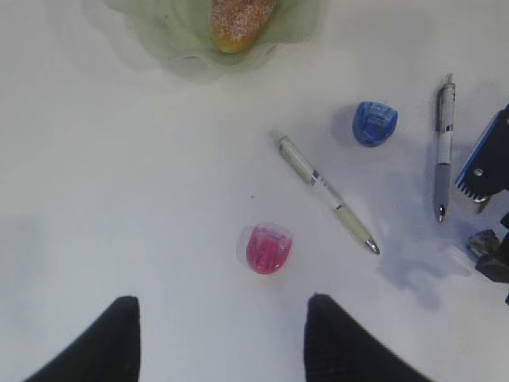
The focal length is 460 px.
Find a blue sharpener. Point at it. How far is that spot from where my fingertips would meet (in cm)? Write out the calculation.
Where the fingertips would meet: pixel (222, 328), depth ≈ 12.0 cm
Blue sharpener: pixel (373, 124), depth ≈ 43.0 cm
Forward = object depth - fingertip depth = 43.0 - 12.0 = 31.0 cm
Right of the fingertips ≈ 14.7 cm
Down from the fingertips ≈ -11.0 cm
Distance = √(forward² + right² + down²) = √(31.0² + 14.7² + (-11.0)²) = 36.0 cm
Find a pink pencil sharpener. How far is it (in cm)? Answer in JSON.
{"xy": [268, 249], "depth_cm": 40.9}
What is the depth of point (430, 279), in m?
0.416
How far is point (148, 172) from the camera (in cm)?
44.0
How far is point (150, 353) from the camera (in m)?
0.404
